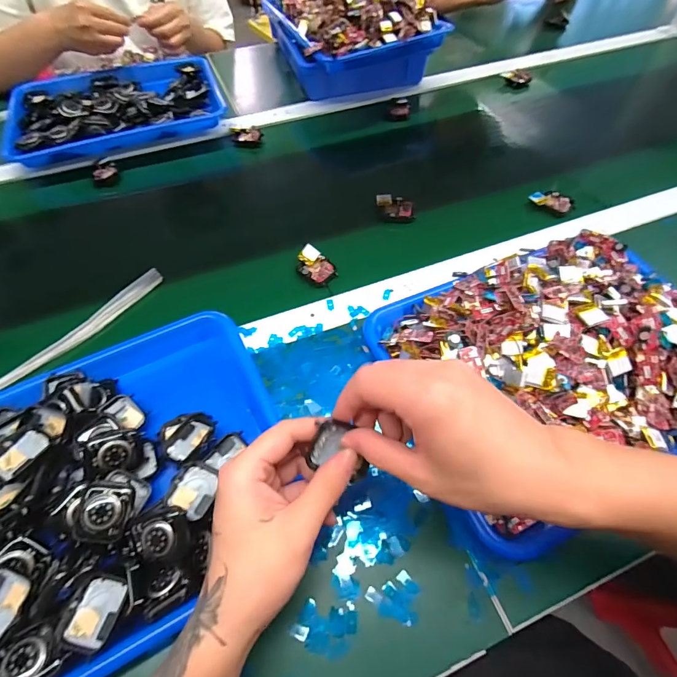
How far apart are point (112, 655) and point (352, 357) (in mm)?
291

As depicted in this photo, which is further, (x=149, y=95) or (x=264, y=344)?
(x=149, y=95)

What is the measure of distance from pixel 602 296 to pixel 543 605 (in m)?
0.272

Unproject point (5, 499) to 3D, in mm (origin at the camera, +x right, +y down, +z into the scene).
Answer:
(-251, 121, 291)

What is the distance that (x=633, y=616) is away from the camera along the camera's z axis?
2.561 feet

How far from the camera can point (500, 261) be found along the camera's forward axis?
1.389 feet

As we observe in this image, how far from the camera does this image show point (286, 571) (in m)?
0.216

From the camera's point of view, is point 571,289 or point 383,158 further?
point 383,158

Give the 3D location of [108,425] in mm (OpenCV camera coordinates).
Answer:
(-197, 75, 332)

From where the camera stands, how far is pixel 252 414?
372mm

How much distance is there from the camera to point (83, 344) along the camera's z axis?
42.6cm

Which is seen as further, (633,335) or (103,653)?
(633,335)

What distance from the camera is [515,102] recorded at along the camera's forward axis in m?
0.730

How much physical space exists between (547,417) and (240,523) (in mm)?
245

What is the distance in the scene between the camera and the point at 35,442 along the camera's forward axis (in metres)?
0.313

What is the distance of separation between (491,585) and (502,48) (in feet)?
5.015

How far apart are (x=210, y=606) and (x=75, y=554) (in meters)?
0.147

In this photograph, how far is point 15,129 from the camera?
599mm

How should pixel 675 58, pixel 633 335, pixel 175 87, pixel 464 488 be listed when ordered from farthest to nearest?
pixel 675 58 → pixel 175 87 → pixel 633 335 → pixel 464 488

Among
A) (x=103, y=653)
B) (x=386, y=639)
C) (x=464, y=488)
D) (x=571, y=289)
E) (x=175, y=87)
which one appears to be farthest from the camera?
(x=175, y=87)

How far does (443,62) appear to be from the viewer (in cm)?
81.4

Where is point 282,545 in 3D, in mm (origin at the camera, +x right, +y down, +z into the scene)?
(-31, 117, 218)

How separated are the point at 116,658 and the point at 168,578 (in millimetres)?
49
